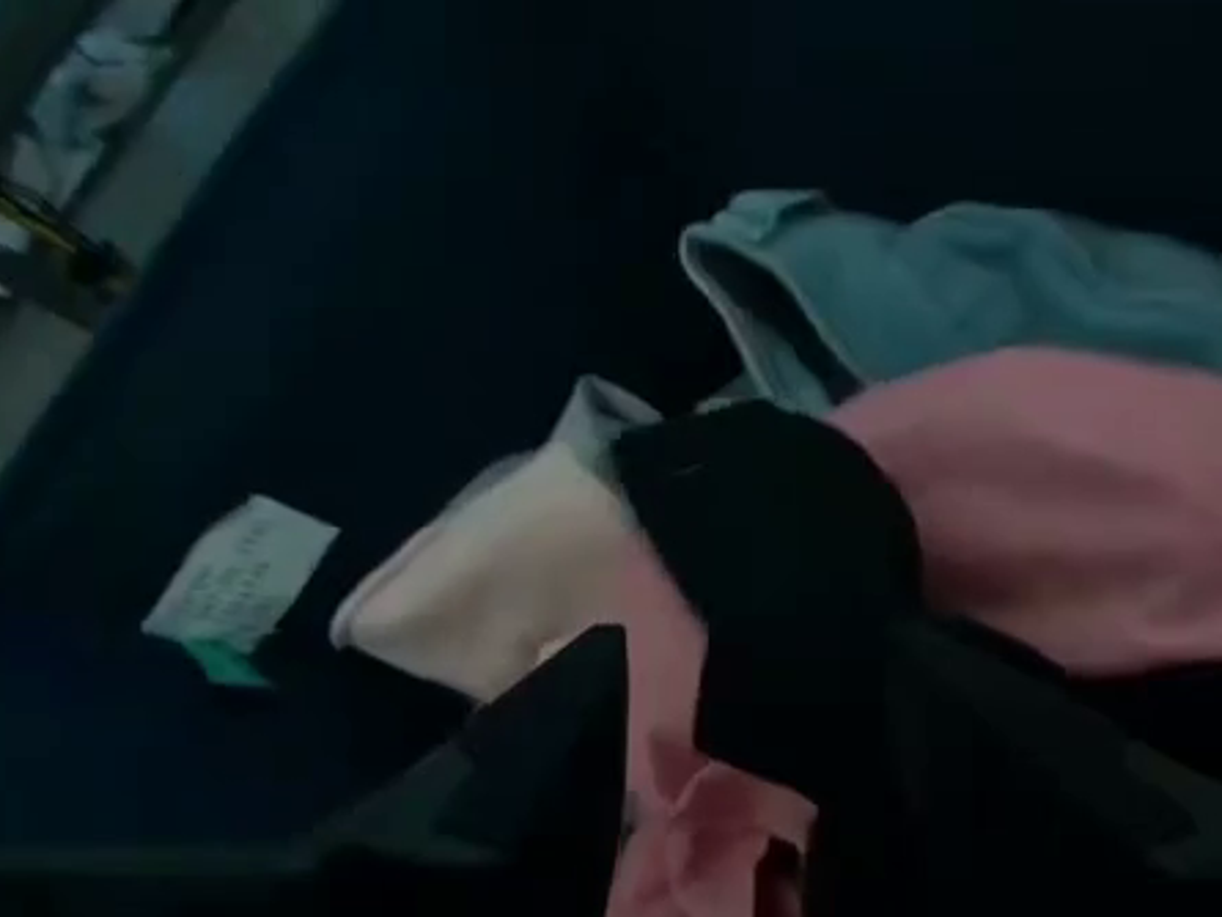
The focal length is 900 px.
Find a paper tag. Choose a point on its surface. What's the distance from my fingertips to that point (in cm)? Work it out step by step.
Where the fingertips would meet: pixel (755, 651), depth ≈ 10.9 cm
Paper tag: pixel (240, 580), depth ≈ 26.2 cm
Ahead = object depth - fingertip depth = 26.2 - 10.9 = 15.3 cm
Right of the fingertips ≈ -13.7 cm
Down from the fingertips ≈ 0.6 cm
Straight-line distance = √(ahead² + right² + down²) = √(15.3² + (-13.7)² + 0.6²) = 20.5 cm
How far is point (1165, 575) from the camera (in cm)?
14.2
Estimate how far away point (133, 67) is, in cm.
196.8
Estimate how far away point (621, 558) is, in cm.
22.2
